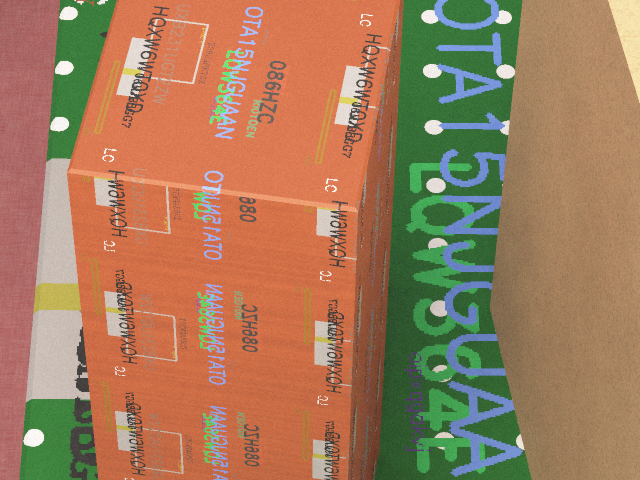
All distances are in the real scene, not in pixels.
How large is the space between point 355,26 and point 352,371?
8.5cm

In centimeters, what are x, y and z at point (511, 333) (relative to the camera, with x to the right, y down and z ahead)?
(5.9, 2.9, 79.8)

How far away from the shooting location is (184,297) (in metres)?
0.62

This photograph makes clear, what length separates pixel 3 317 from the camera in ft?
6.13

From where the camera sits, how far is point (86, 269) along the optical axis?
0.62 m

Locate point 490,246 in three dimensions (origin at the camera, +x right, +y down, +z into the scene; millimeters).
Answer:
(56, 2, 847)

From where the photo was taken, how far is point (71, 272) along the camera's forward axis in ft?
2.75

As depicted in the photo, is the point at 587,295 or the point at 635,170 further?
the point at 587,295

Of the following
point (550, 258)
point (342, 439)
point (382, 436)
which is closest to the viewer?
point (342, 439)

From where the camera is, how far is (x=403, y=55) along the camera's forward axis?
0.90m

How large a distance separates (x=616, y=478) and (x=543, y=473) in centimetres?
10.4

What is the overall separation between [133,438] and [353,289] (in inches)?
3.78

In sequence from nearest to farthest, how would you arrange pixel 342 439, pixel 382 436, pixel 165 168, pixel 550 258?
pixel 165 168 < pixel 342 439 < pixel 550 258 < pixel 382 436

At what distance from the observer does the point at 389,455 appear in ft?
2.62

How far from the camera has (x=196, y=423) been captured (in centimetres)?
66.6

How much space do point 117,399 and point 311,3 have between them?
116mm

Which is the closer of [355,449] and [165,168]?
[165,168]

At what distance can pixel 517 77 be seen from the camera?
740 mm

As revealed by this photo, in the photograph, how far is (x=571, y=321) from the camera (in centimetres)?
70.3

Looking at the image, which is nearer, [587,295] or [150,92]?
[150,92]

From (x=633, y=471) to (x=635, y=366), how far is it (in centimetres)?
3.1

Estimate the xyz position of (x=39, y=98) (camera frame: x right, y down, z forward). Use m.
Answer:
(-0.215, -0.109, 1.996)

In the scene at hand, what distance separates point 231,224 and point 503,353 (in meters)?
0.24
